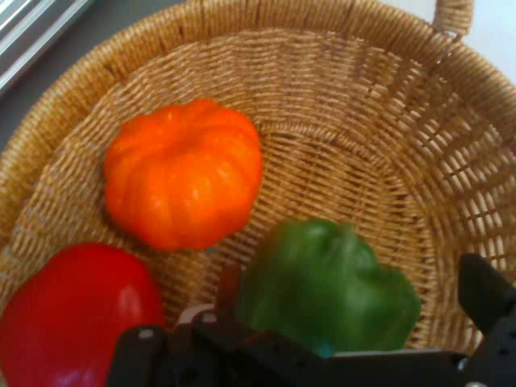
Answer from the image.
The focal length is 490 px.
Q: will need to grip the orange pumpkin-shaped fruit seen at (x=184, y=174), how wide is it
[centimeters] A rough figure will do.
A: 7
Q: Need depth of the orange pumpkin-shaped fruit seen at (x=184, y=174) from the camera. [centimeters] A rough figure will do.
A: 21
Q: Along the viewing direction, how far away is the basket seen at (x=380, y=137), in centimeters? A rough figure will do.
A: 28
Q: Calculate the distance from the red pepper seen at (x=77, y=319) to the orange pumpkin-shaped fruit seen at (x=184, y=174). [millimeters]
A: 74
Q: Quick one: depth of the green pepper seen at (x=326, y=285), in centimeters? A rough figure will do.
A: 19
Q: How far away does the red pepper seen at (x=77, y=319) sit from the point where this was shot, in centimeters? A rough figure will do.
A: 20
